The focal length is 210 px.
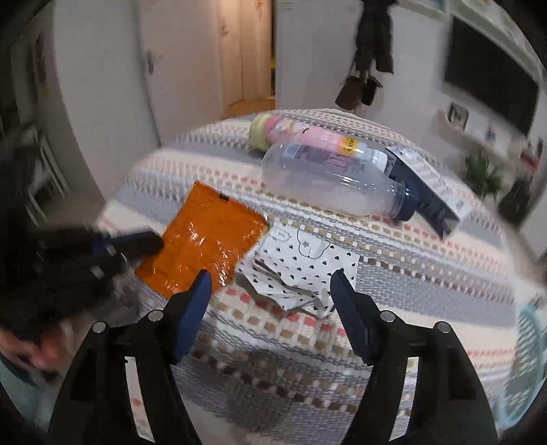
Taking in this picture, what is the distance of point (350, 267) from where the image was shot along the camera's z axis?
15.7 cm

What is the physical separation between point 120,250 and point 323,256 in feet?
0.505

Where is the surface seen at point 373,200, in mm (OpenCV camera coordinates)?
(94, -21, 182)

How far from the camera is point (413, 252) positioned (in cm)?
17.8

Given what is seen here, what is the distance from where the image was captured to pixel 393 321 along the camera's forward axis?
67 mm

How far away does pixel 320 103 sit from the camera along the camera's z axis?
5.048 feet

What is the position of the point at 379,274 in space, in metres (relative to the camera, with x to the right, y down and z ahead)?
(0.094, 0.045, 0.165)

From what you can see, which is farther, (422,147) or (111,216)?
(422,147)

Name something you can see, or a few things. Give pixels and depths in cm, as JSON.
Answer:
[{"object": "packet", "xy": [204, 239], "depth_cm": 16.8}, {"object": "dark blue carton", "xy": [427, 191], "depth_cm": 19.1}]

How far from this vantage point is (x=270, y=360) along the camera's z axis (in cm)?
12.3

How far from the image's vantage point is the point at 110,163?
118.9cm

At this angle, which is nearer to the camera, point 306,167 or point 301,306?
point 301,306

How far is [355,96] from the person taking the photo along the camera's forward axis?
1121 mm

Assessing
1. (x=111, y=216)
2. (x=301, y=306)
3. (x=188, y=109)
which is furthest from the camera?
(x=188, y=109)

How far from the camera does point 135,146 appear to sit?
134.9cm

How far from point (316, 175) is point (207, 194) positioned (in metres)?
0.104

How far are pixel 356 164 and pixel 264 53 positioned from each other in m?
3.469

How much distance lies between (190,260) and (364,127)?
387 millimetres
